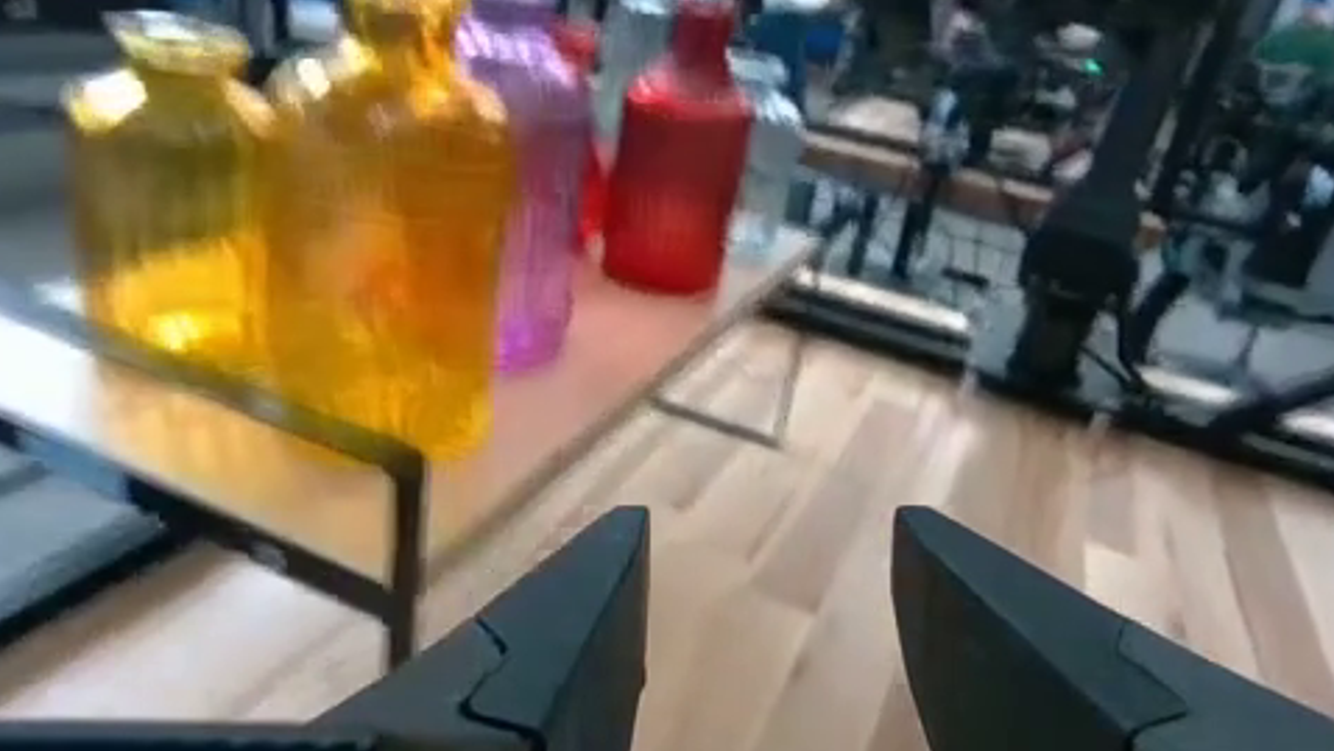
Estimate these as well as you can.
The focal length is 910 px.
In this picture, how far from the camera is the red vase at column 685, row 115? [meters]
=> 0.378
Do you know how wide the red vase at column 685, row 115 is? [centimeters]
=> 5.6
